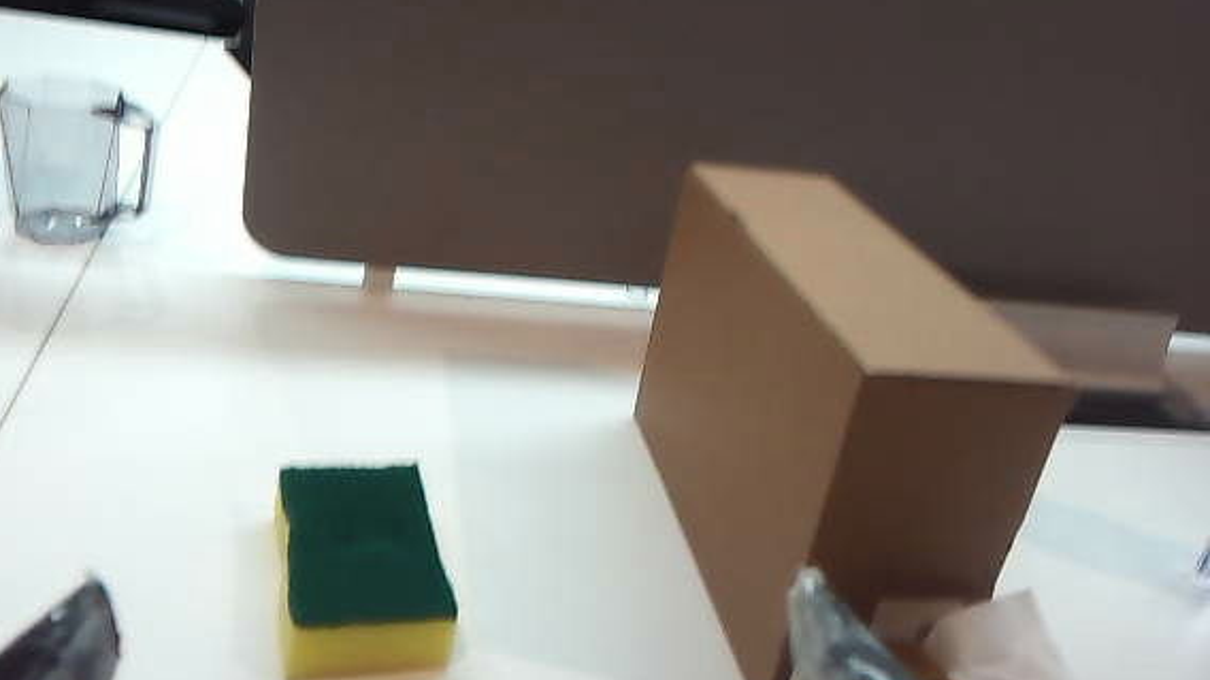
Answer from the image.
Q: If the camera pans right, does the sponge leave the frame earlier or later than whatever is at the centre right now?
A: earlier
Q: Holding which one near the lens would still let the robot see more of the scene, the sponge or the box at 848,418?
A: the sponge
